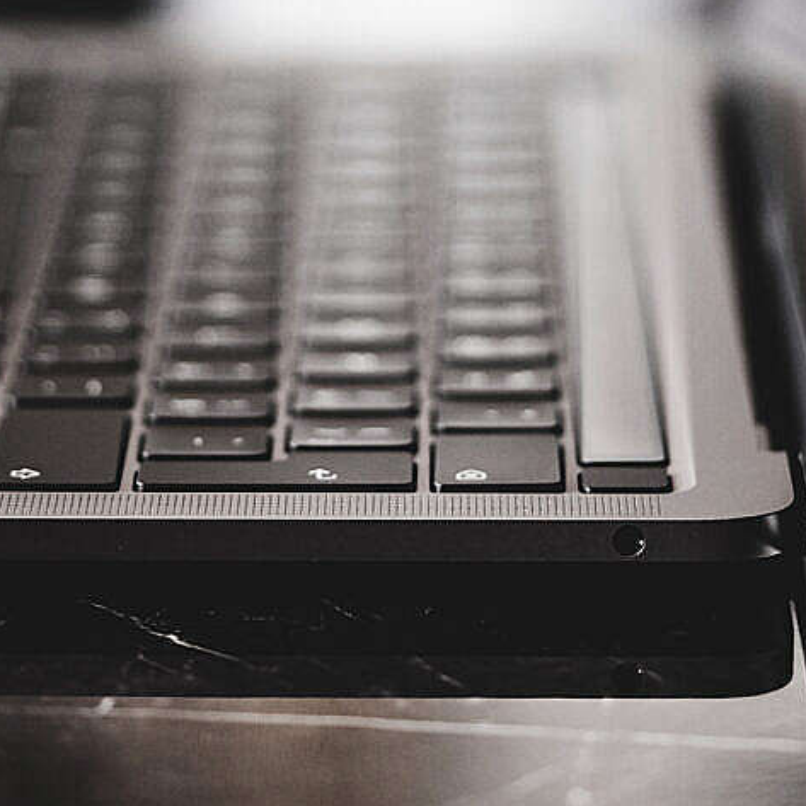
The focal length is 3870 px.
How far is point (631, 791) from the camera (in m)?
0.44
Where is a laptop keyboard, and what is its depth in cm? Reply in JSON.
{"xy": [239, 297], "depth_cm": 50.4}
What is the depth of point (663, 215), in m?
0.54
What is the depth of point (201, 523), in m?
0.46
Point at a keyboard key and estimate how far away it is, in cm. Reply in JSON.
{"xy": [288, 474], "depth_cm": 46.4}
